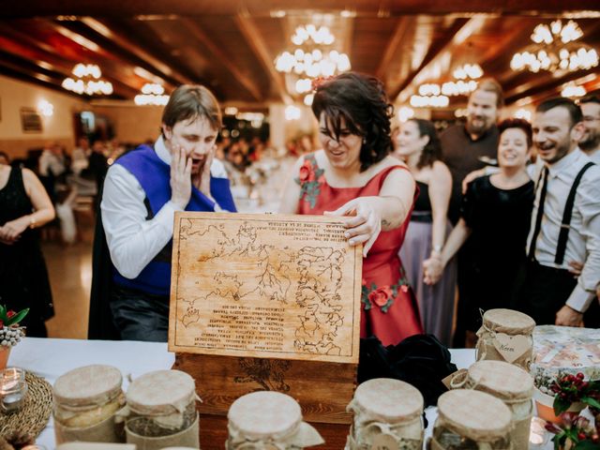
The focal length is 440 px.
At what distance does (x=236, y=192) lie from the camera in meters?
4.88

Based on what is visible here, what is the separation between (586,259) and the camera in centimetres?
210

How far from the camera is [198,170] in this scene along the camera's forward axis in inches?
69.8

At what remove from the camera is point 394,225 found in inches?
55.9

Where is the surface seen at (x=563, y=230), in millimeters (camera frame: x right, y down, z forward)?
(1288, 25, 2135)

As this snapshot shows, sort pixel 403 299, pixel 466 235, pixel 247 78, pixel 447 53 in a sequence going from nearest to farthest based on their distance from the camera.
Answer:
pixel 403 299, pixel 466 235, pixel 447 53, pixel 247 78

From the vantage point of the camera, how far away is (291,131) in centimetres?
2106

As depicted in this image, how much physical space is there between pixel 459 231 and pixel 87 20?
21.8 feet

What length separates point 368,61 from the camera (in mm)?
10070

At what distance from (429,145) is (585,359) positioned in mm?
2355

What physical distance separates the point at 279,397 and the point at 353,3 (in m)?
4.80

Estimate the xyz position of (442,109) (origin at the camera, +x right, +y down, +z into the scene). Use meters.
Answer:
(6.86, -5.55, 20.97)

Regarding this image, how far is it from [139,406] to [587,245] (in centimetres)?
210

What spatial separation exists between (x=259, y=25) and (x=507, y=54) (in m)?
4.98

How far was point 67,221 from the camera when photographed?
21.5 ft

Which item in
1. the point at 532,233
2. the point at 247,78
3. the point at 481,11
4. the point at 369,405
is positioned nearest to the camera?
the point at 369,405

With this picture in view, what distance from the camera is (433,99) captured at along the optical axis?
12.0m

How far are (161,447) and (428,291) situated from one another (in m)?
2.73

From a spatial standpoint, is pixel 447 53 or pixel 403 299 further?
pixel 447 53

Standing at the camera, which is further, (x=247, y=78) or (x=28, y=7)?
(x=247, y=78)

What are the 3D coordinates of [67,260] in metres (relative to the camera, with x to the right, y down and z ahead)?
(-3.09, 0.47, 5.82)

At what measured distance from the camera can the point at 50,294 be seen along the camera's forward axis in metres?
2.79

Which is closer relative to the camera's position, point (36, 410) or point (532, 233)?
point (36, 410)
